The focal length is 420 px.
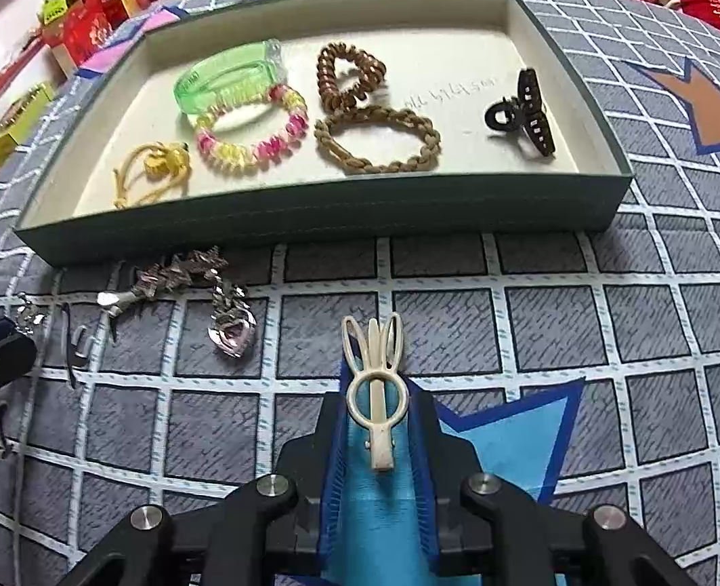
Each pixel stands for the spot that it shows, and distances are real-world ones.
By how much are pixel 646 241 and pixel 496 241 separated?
7.5cm

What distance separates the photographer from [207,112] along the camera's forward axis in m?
0.213

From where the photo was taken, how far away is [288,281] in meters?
0.166

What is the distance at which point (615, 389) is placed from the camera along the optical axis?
0.129 m

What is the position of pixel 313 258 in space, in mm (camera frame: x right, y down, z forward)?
(-19, -14, 169)

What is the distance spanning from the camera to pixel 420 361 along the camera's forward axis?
14.4cm

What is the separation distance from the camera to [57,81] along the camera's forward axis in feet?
5.020

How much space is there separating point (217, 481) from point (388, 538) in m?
0.062

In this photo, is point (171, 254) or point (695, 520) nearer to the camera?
point (695, 520)

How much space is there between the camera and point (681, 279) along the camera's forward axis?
14.7 cm

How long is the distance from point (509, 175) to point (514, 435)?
3.54 inches

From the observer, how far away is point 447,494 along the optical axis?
7.3 centimetres

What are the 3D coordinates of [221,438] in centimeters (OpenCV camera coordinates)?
(-5.0, 5.2, 13.7)

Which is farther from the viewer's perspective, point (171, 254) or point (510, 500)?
point (171, 254)

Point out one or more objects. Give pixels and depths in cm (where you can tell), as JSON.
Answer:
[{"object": "green bangle", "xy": [227, 76]}, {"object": "silver star hair clip", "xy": [170, 275], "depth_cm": 16.6}, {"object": "yellow cord tie", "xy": [151, 169]}, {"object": "cream hair clip", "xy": [377, 409], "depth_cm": 12.3}, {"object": "green-walled tray", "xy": [316, 224], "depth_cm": 16.3}]

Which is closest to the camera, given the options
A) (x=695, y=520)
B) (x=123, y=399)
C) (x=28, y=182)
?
(x=695, y=520)

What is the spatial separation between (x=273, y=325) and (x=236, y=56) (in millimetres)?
200

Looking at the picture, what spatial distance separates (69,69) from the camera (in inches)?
59.14
